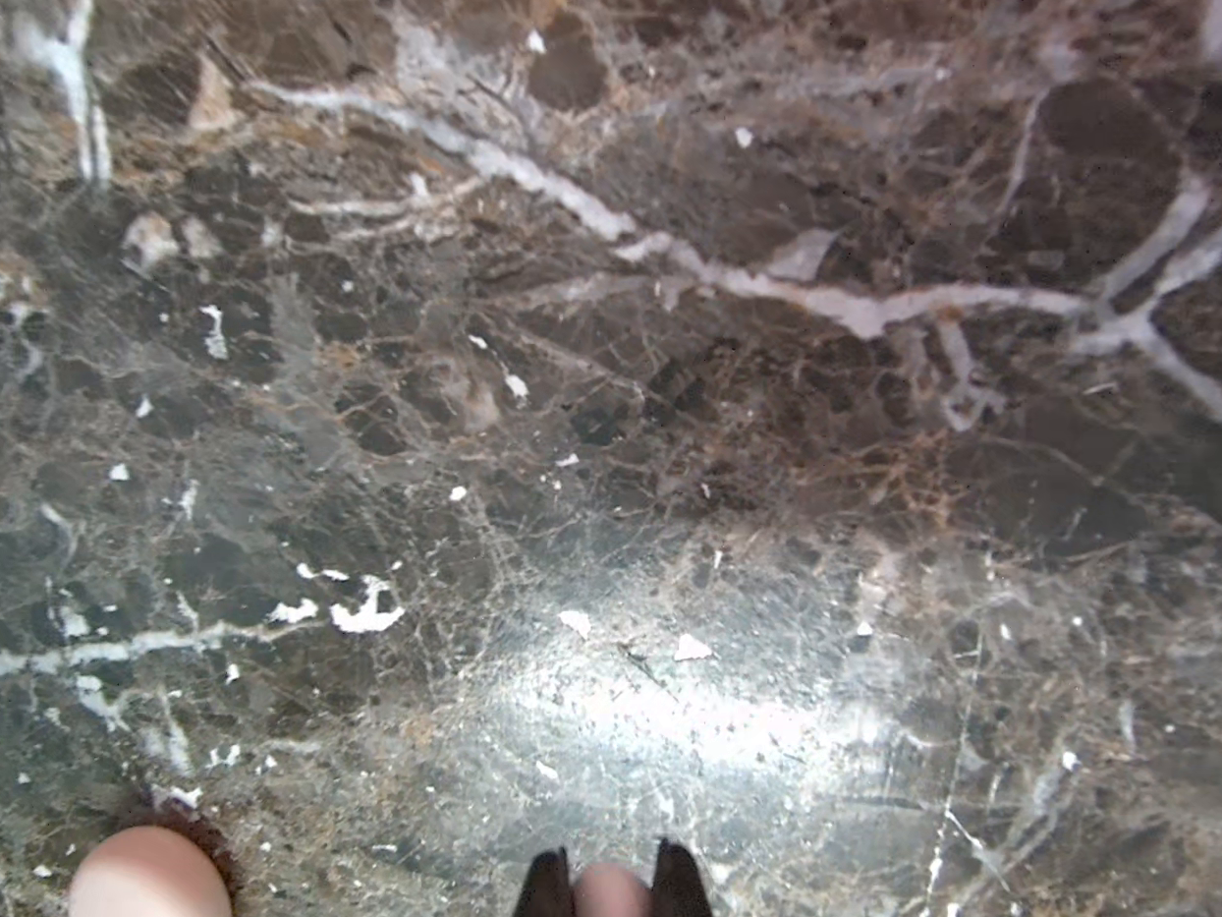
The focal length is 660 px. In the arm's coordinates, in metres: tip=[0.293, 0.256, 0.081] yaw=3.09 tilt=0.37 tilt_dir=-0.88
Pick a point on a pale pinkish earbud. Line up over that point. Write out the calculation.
Pale pinkish earbud: at (606, 892)
Where the gripper would land: (666, 674)
Gap right in the picture ~ 0.004 m
Gap up in the picture ~ 0.007 m (as if seen from straight overhead; perspective puts the point's pixel below the landing spot)
Picture right, in the arm's axes = (cos(yaw), sin(yaw)) = (cos(3.09), sin(3.09)) = (-0.999, 0.052)
Picture up, in the arm's axes = (-sin(yaw), cos(yaw)) = (-0.052, -0.999)
Move = gap right * picture right + gap up * picture up = 0.004 * (-0.999, 0.052) + 0.007 * (-0.052, -0.999) = (-0.004, -0.007) m
New position = tip + move = (0.293, 0.256) + (-0.004, -0.007) = (0.289, 0.249) m
Length of the move = sqrt((-0.004)**2 + (-0.007)**2) = 0.008 m
Lined up before moving (within 0.02 m)? 0.008 < 0.02, so yes
